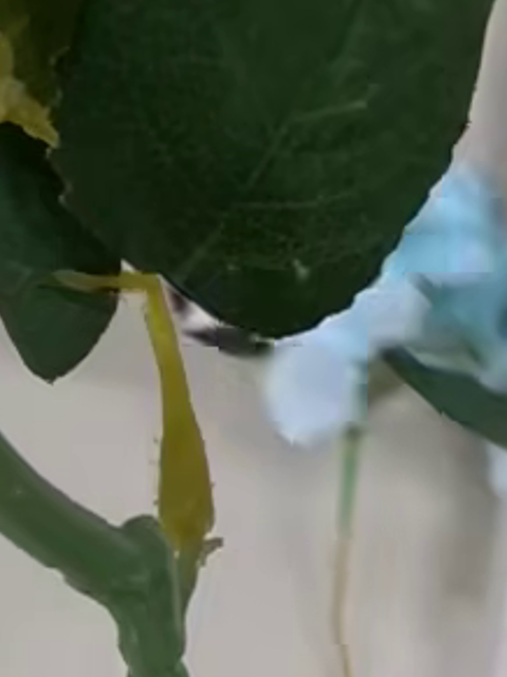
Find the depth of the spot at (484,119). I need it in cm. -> 38.8 centimetres
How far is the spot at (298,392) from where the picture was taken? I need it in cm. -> 30.6 centimetres
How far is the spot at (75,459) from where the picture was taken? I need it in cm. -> 43.1 centimetres
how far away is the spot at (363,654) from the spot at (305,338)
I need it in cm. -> 21.0 centimetres
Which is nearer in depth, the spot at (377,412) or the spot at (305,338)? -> The spot at (305,338)
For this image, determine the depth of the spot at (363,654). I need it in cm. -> 44.3 centimetres
